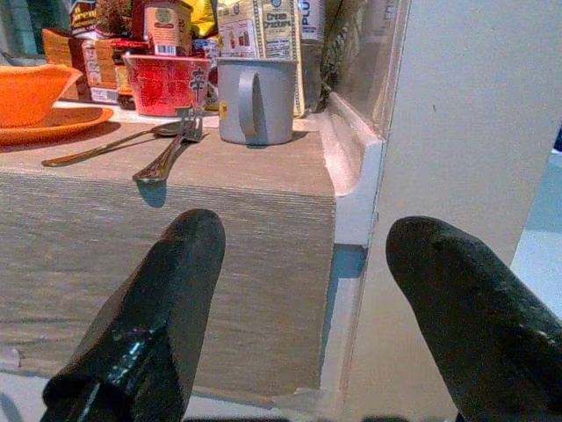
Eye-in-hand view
(1) If I'm looking through this camera, how far away is pixel (382, 123)?
(A) 41 centimetres
(B) 22 centimetres
(C) 76 centimetres
Solution: B
(2) Depth estimate for pixel (76, 171), please.
(A) 25 centimetres
(B) 39 centimetres
(C) 99 centimetres
(D) 62 centimetres
Solution: A
(3) Which one's further back, pixel (205, 35) or pixel (101, 221)?
(A) pixel (101, 221)
(B) pixel (205, 35)
Solution: B
(4) In the actual world, pixel (241, 246) is how far from pixel (76, 171)?
(A) 13 centimetres
(B) 22 centimetres
Solution: A
(5) is pixel (241, 246) closer than 50 centimetres to the camera
(A) Yes
(B) No
Solution: A
(6) Depth of pixel (279, 294) from the viewer?
(A) 26 centimetres
(B) 41 centimetres
(C) 17 centimetres
Solution: A
(7) How much is the distance from pixel (205, 35) to pixel (279, 294)?
(A) 51 centimetres
(B) 13 centimetres
(C) 25 centimetres
Solution: A
